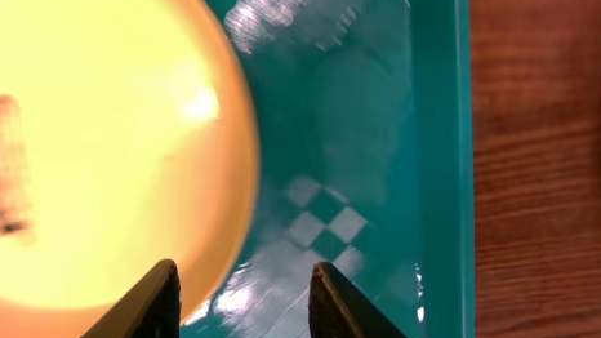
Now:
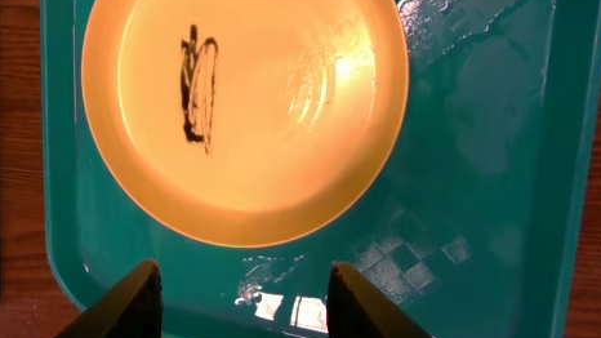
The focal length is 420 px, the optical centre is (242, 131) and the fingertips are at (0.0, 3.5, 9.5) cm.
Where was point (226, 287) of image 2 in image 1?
out of view
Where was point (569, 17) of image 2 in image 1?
[425, 16]
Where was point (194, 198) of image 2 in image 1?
[26, 301]
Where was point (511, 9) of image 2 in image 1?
[362, 13]
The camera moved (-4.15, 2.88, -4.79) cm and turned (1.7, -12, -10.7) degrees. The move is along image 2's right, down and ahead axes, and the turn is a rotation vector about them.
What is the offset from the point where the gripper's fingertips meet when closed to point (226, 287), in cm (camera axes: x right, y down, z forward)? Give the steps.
Same point in image 1: out of view, so can't triangulate
Estimated depth ~ 26.4 cm
Right of the camera = (x - centre x) * depth / focal length = (226 - 242) * 26.4 / 420 = -1.0 cm
Down from the camera = (y - centre y) * depth / focal length = (287 - 131) * 26.4 / 420 = 9.8 cm
Offset = (right, down, depth) - fingertips = (-1.0, 9.8, 26.4) - (0.0, 3.5, 9.5) = (-1.0, 6.3, 16.9) cm
If I closed now, would that point be between the fingertips? no
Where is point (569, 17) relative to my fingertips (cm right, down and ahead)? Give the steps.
Same point in image 1: (425, 16)
Lens distortion: small
With the camera's turn undone = (425, 16) rotated by (-1.7, 12, 10.7) degrees = (560, 64)
Disparity in y = 64 - 17 = 47 px
Pixels from centre = 64 - 131 = -67 px
Depth = (focal length * move down - pixels from centre * move ahead) / disparity = (420 * 2.88 - (-67) * (-4.79)) / 47 = (1209.6 - 320.93) / 47 = 888.67 / 47 = 18.9 cm
Right of the camera ~ 14.9 cm
Down from the camera ~ -5.2 cm
Offset = (right, down, depth) - fingertips = (14.9, -5.2, 18.9) - (0.0, 3.5, 9.5) = (14.9, -8.7, 9.4) cm
If I closed now, would that point be between the fingertips? no
